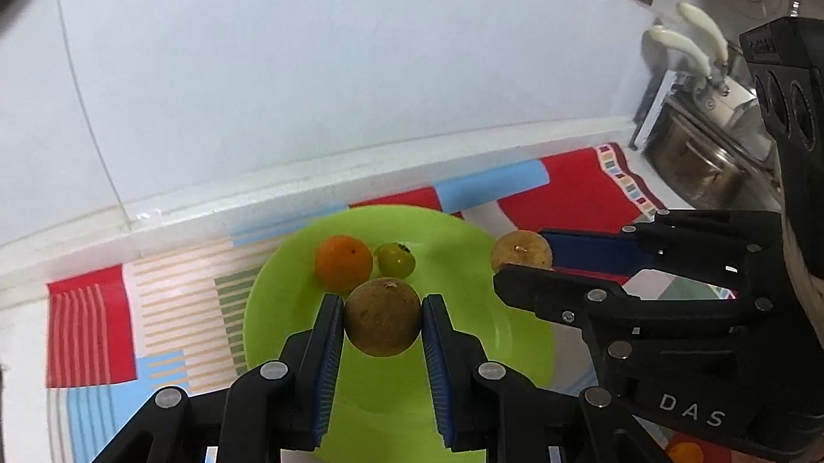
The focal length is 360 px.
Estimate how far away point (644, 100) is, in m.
0.468
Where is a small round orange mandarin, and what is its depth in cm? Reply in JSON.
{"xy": [344, 263], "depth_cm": 24.0}
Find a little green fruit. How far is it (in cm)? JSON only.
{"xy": [395, 260], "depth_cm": 25.7}
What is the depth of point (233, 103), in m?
0.219
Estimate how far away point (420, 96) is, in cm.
28.6
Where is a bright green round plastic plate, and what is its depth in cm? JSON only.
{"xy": [514, 342], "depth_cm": 23.1}
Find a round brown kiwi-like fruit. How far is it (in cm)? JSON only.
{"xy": [382, 316], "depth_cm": 10.4}
